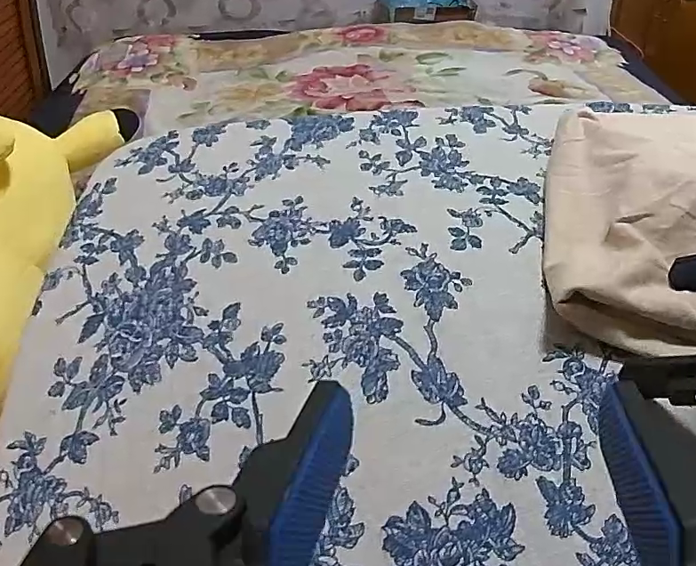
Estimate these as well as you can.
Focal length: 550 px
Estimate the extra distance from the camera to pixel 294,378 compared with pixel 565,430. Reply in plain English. Close to 1.1 in.
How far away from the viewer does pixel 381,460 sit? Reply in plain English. 7.3 in, roughly.
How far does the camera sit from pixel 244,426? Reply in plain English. 7.8 in, roughly.
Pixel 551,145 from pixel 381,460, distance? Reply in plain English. Roughly 10.1 in.
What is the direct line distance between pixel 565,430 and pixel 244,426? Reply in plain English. I get 4.7 in.
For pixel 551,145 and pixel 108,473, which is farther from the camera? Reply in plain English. Pixel 551,145 is further away.
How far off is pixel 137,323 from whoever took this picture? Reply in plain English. 9.4 in from the camera.
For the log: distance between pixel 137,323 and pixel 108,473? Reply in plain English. Roughly 3.0 in in a straight line.
